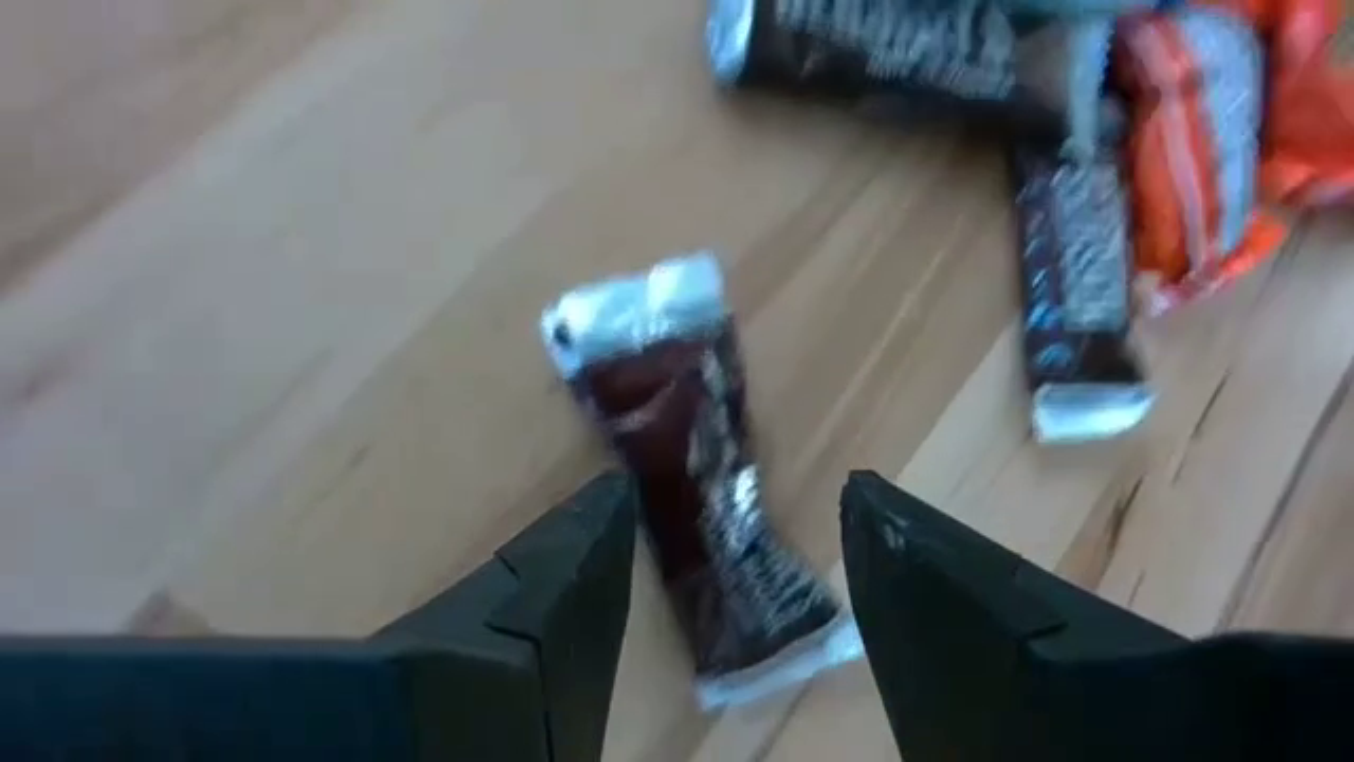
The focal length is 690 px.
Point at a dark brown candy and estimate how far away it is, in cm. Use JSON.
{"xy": [682, 470], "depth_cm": 11.5}
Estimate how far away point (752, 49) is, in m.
0.126
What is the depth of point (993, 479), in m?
0.149
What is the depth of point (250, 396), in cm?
10.9
